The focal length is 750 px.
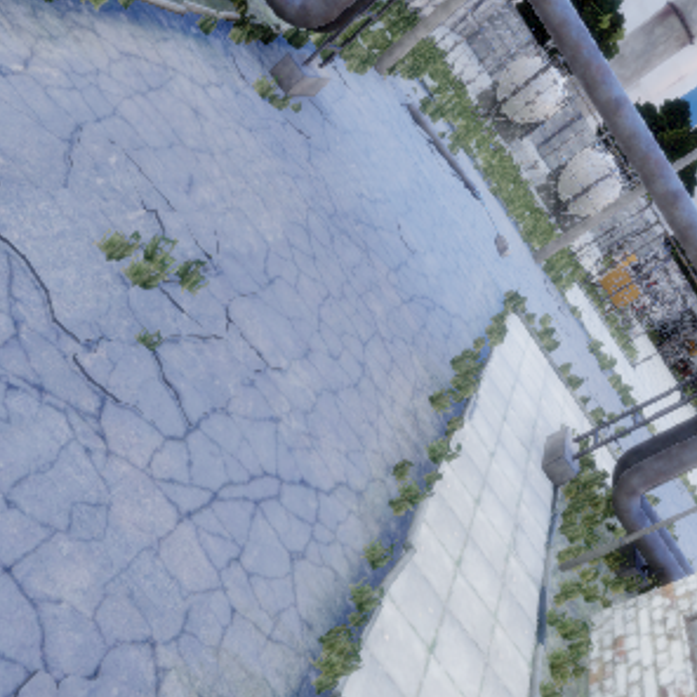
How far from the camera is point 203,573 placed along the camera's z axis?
22.5 feet

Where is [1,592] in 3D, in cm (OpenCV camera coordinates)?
(-246, 174, 525)

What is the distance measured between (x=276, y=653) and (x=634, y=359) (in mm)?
34818

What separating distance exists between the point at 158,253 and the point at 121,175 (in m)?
1.07

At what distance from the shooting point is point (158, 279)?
8.48m

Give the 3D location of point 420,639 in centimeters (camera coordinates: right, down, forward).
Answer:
(90, 366, 911)

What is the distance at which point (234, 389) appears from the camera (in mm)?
8808

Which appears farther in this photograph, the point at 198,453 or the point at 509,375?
the point at 509,375

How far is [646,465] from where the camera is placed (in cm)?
1617

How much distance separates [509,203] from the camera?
3166 centimetres

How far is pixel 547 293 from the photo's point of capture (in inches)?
1136

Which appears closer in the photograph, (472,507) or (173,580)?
(173,580)

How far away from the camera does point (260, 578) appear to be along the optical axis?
24.4 ft

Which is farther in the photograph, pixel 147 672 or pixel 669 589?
pixel 669 589

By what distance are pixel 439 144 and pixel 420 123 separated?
0.95 metres

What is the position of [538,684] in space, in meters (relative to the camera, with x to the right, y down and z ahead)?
(2.79, 4.96, 10.66)

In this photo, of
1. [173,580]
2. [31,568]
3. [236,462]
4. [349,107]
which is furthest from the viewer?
[349,107]

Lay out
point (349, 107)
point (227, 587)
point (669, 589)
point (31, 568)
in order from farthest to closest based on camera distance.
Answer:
point (349, 107) > point (669, 589) > point (227, 587) > point (31, 568)

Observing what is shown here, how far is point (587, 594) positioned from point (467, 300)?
7.88 metres

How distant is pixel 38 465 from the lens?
6115mm

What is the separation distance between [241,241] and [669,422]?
32.5 m

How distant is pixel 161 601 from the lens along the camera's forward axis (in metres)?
6.30

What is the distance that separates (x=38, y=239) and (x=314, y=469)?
13.4 ft
